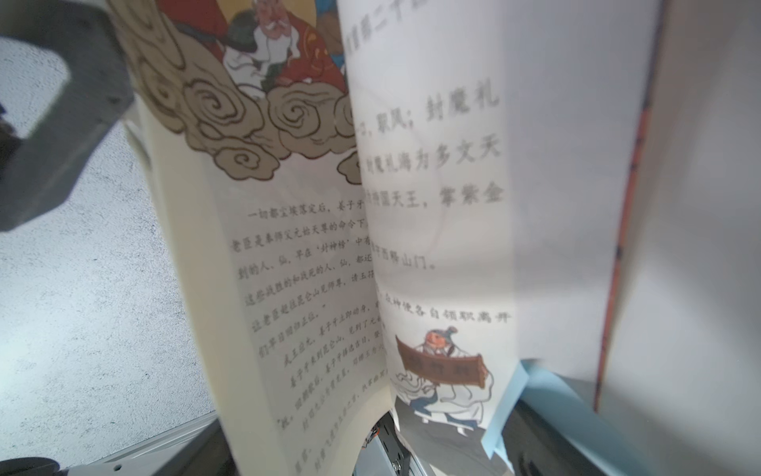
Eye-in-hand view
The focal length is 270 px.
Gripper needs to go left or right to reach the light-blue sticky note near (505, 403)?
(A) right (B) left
A

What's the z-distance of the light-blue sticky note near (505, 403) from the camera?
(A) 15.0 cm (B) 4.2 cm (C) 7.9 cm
C

